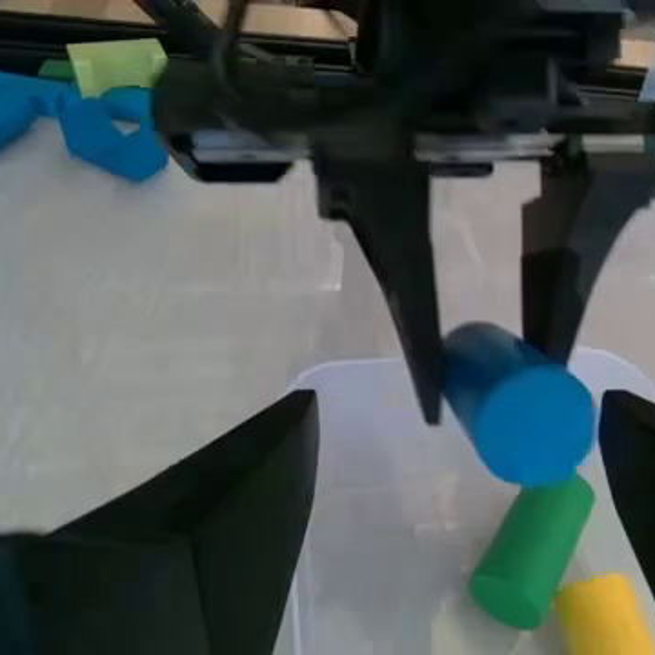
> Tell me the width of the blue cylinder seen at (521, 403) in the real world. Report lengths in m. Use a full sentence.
The physical width of the blue cylinder seen at (521, 403) comes out to 0.03 m.
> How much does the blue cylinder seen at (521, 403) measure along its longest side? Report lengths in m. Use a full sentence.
The overall length of the blue cylinder seen at (521, 403) works out to 0.04 m.
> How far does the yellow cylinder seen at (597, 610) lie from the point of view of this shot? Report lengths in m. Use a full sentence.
Seen from the camera, the yellow cylinder seen at (597, 610) lies at a depth of 0.21 m.
